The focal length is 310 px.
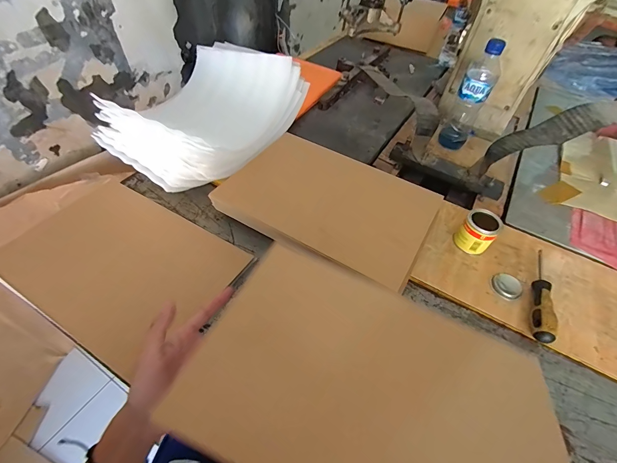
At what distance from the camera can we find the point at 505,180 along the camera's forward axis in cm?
67.6

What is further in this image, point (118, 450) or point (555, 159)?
point (555, 159)

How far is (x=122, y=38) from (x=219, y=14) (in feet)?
1.384

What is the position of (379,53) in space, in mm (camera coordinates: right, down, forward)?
(229, -572, 1019)

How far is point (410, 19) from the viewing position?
114.4 cm

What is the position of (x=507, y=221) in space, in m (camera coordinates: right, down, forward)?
(0.384, -0.018, 0.602)

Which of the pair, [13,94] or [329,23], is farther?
[329,23]

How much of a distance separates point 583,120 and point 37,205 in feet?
4.393

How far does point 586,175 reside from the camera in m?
0.710

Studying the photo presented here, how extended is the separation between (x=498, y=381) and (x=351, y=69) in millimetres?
909

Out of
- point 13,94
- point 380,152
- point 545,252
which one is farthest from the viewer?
point 13,94

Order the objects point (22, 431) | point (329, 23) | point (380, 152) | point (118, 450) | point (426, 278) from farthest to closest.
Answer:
point (329, 23) → point (22, 431) → point (380, 152) → point (426, 278) → point (118, 450)

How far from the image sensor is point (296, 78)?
2.096 feet

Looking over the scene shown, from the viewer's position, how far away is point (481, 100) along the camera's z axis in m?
0.656

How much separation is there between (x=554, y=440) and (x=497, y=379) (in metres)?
0.060

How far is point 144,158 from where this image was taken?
1.884 ft

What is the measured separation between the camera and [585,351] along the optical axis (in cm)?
43.8

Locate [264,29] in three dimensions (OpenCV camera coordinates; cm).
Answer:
(-20.8, -94.6, 148.0)

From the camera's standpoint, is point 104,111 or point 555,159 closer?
point 104,111

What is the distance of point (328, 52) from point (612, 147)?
887mm

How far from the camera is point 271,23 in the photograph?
1.499 metres

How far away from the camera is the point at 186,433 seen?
0.774ft

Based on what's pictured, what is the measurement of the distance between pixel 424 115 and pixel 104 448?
0.740 meters
